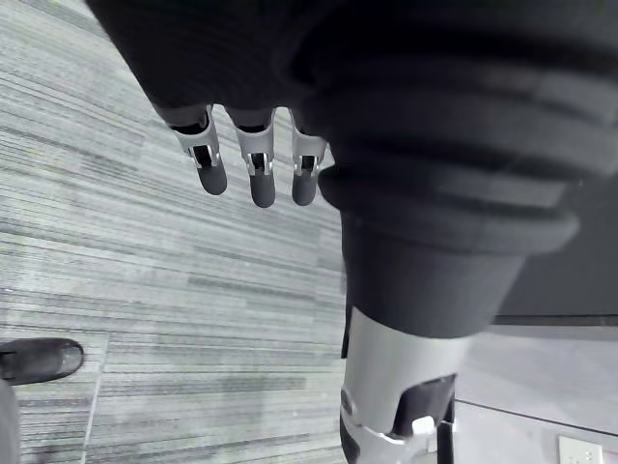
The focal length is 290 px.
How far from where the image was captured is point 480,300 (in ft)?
0.198

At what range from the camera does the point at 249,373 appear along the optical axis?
26.47 inches

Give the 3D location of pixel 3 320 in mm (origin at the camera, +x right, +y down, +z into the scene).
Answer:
(-504, 125, 460)

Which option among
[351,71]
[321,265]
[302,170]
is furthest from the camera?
[321,265]

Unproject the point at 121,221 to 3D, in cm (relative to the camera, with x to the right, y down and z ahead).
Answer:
(-38.4, -4.0, 57.2)

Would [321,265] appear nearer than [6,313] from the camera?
No

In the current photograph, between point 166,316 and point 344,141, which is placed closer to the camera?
point 344,141

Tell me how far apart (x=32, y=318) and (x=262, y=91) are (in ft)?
2.098

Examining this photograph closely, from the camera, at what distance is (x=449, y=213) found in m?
0.054

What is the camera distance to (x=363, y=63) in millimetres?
50

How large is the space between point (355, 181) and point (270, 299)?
27.46 inches

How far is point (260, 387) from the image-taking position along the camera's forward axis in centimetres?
68.2

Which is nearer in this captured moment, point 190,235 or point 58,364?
point 58,364

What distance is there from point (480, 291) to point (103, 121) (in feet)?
2.427

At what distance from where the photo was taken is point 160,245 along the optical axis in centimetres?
60.5

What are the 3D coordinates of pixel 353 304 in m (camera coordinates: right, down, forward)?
(0.009, 0.014, 0.066)

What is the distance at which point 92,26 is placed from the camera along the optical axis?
593 millimetres

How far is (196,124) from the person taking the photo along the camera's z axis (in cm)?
11.1

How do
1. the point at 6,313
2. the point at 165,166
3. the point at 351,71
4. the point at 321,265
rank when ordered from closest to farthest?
the point at 351,71, the point at 6,313, the point at 165,166, the point at 321,265

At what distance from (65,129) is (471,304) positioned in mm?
736

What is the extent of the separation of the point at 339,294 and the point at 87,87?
753 millimetres

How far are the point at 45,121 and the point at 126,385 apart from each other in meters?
0.510

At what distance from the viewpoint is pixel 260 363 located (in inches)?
27.15
